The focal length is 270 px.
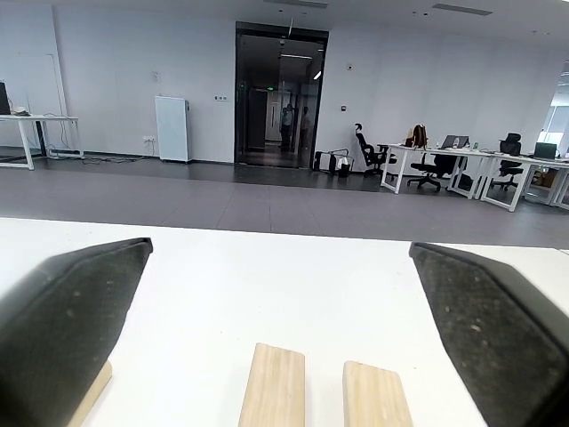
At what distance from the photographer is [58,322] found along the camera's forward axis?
0.06m

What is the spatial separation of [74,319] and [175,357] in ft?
0.53

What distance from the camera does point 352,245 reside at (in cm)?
42.4

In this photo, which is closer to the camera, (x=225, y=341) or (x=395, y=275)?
(x=225, y=341)

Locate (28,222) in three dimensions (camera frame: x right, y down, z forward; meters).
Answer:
(-0.382, -0.009, 0.401)

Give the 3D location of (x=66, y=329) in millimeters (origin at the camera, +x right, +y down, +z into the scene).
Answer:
(-47, 22, 58)

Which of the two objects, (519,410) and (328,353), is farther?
(328,353)

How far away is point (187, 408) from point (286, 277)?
17.2 cm

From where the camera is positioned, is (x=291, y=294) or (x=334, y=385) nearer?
(x=334, y=385)

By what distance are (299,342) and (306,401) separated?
5.4 centimetres

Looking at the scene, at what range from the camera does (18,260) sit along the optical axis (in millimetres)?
304

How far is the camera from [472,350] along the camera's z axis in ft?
0.22

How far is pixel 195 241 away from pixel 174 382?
0.23 metres

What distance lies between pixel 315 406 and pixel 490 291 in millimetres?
148

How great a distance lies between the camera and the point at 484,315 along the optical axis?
6.4 cm

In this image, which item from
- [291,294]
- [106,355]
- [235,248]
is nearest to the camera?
[106,355]

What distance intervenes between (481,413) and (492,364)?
1.4 cm

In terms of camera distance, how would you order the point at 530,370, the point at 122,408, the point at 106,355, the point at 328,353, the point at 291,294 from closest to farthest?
the point at 530,370
the point at 106,355
the point at 122,408
the point at 328,353
the point at 291,294

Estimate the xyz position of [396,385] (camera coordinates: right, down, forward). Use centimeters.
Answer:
(7.0, 9.8, 16.8)

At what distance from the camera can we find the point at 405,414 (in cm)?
15.1

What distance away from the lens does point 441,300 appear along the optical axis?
0.262 feet

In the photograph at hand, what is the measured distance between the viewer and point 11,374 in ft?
0.14

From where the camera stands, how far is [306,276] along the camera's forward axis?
1.054 ft
